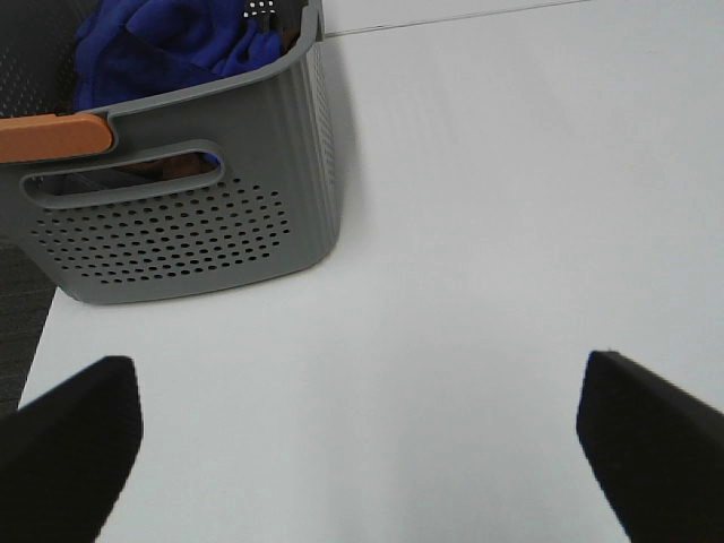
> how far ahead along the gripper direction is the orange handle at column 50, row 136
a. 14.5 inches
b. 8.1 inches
b. 8.1 inches
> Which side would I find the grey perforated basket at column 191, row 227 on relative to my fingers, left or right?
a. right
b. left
b. left
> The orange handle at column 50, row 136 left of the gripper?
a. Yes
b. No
a. Yes
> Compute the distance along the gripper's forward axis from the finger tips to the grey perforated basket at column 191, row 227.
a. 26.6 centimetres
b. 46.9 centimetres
a. 26.6 centimetres
